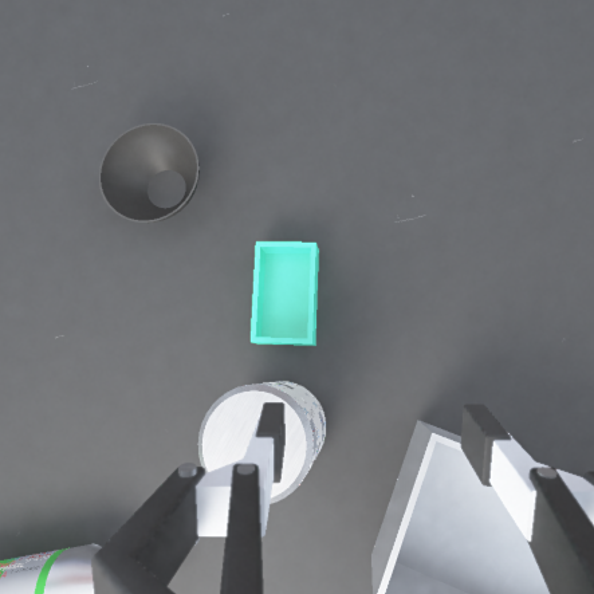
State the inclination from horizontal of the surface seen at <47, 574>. About 46°.
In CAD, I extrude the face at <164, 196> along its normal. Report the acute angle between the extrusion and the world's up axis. About 0°.
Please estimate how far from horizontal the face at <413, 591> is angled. About 90°.
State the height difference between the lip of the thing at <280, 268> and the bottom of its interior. About 2.2 cm.
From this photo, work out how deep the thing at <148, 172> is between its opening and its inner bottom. About 3.9 cm.
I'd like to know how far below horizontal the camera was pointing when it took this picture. About 78°.
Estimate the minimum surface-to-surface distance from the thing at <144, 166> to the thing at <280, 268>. About 6.6 cm.
